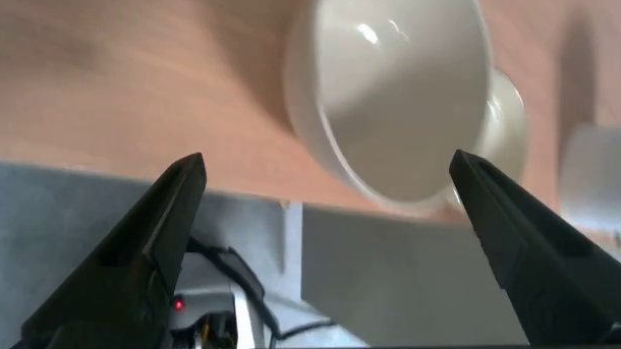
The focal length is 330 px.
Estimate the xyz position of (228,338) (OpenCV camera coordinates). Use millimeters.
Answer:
(-195, 388, 772)

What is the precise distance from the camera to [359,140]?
0.214m

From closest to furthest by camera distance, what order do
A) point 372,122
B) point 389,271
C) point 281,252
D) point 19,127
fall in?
point 19,127 → point 372,122 → point 389,271 → point 281,252

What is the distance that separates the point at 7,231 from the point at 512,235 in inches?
36.41

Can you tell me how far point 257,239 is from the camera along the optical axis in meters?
1.041

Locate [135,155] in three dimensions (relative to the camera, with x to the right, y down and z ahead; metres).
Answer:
(-0.075, -0.008, 0.140)

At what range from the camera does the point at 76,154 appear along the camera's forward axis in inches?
5.02

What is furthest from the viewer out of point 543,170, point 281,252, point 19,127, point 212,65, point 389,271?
point 281,252

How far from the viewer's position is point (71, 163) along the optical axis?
0.127m

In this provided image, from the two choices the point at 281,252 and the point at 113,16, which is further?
the point at 281,252

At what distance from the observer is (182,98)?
0.152 m

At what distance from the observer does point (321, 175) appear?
0.661 ft

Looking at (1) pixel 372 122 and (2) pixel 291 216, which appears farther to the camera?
(2) pixel 291 216

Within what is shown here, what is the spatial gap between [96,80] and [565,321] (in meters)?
0.171

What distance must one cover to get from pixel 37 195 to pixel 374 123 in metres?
0.809

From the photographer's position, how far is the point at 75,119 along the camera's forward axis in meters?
0.127

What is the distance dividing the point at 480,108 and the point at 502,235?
0.128 metres

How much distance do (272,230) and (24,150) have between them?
0.970 metres

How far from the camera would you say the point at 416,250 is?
671 millimetres

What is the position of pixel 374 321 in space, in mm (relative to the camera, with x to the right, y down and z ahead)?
(147, 340, 765)

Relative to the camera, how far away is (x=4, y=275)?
2.270 feet

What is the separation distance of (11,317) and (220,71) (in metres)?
0.904

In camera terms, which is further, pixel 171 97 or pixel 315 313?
pixel 315 313
